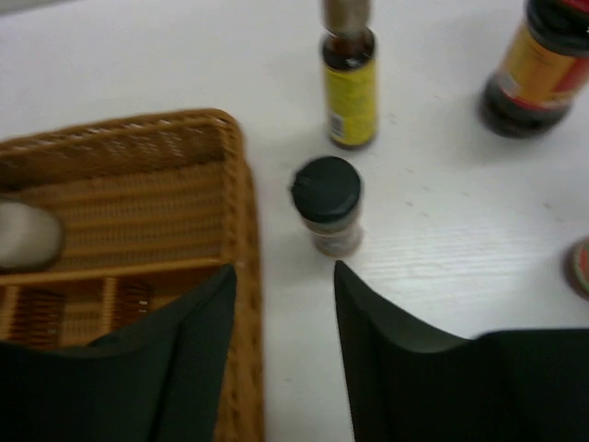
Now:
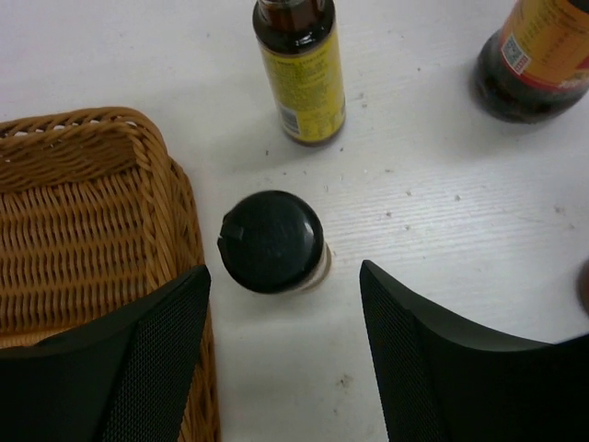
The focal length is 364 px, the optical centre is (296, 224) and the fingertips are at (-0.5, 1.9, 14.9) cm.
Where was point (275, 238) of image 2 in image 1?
[330, 186]
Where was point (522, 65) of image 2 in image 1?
[512, 90]
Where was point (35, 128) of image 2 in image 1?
[148, 123]
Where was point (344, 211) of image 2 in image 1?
[373, 199]
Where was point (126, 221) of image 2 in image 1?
[204, 199]
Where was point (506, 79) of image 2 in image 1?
[503, 102]
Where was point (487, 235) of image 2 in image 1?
[489, 223]
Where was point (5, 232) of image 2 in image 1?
[108, 205]
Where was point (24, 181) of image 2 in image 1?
[127, 166]
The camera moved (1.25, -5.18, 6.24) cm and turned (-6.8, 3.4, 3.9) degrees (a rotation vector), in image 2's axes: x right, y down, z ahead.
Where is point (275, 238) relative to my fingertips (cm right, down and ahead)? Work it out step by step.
Match in image 1: (330, 186)
Lens distortion: small
Corrected for the turn = (330, 186) rotated by (6.8, -3.4, -3.9) degrees = (305, 140)
Shift in y = 140 - 238 = -98 px
Pixels from centre = 140 - 224 = -84 px
Depth = (focal length * move down - pixels from centre * move ahead) / shift = (364 * (-5.18) - (-84) * 6.24) / (-98) = (-1885.52 - (-524.16)) / (-98) = -1361.36 / (-98) = 13.9 cm
Right of the camera = (x - centre x) * depth / focal length = (275 - 296) * 13.9 / 364 = -0.8 cm
Down from the camera = (y - centre y) * depth / focal length = (238 - 224) * 13.9 / 364 = 0.5 cm
Offset = (right, down, depth) - fingertips = (-0.8, 0.5, 13.9) - (-0.5, 1.9, 14.9) = (-0.3, -1.4, -1.0) cm
Is that point where the fingertips would close? maybe
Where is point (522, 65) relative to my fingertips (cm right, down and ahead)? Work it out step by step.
Match in image 1: (512, 90)
Lens distortion: small
Corrected for the turn = (512, 90) rotated by (6.8, -3.4, -3.9) degrees = (483, 30)
Shift in x = 483 - 522 = -39 px
Pixels from centre = 483 - 296 = 187 px
Depth = (focal length * move right - pixels from centre * move ahead) / shift = (364 * 1.25 - 187 * 6.24) / (-39) = (455 - 1166.88) / (-39) = -711.88 / (-39) = 18.3 cm
Right of the camera ≈ 11.6 cm
Down from the camera ≈ -8.1 cm
Offset = (right, down, depth) - fingertips = (11.6, -8.1, 18.3) - (-0.5, 1.9, 14.9) = (12.1, -10.0, 3.4) cm
Is that point where the fingertips would close? no
